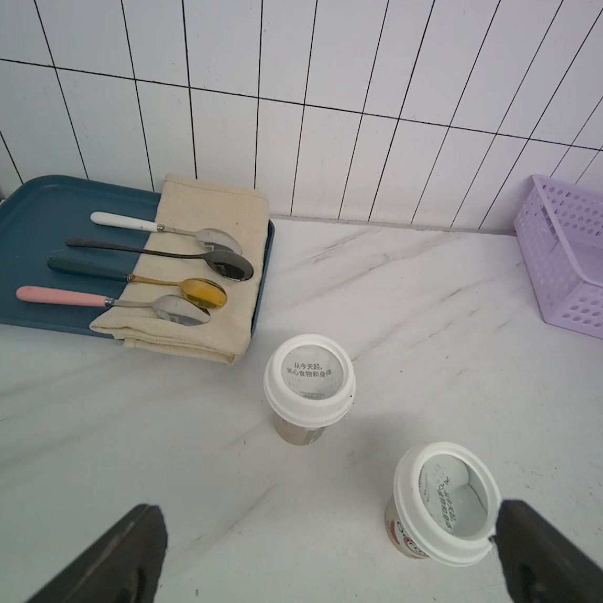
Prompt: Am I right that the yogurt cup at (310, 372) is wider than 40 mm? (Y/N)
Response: Y.

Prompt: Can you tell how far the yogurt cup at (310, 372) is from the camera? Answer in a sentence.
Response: The scene depth at the yogurt cup at (310, 372) is 280 mm.

